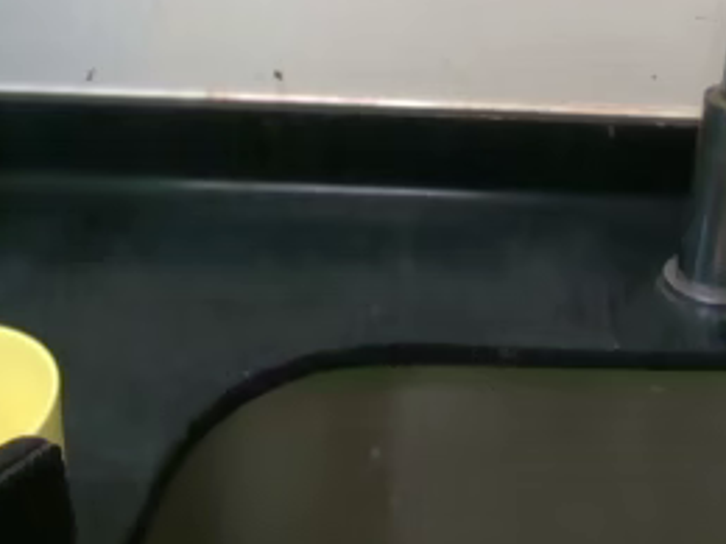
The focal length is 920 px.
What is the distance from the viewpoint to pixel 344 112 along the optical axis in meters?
0.434

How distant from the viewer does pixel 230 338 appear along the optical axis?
1.155ft

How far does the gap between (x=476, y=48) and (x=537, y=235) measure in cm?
9.4

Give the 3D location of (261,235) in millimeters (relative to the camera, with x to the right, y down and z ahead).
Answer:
(-43, -17, 413)

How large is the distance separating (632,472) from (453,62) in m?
0.214

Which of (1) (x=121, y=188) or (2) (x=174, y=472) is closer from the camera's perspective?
(2) (x=174, y=472)

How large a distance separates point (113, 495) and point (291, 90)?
220mm

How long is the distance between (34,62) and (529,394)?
0.294 metres

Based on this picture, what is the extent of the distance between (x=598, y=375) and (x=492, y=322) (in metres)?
0.045

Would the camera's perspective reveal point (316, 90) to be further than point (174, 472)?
Yes

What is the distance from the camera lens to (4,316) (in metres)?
0.376

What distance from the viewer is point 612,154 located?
0.415 metres

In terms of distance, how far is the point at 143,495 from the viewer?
0.286 metres

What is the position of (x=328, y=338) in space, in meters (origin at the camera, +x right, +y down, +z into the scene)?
(-0.011, 0.024, 0.345)

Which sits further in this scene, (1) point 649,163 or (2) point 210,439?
(1) point 649,163

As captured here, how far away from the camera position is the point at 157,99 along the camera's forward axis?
45.2 cm

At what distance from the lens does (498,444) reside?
1.015 ft

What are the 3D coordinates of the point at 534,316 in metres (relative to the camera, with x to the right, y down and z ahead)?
(0.066, 0.017, 0.345)

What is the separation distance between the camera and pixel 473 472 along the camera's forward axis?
30.1 cm

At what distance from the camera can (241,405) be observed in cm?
31.5

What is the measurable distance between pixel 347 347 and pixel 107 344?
0.090m
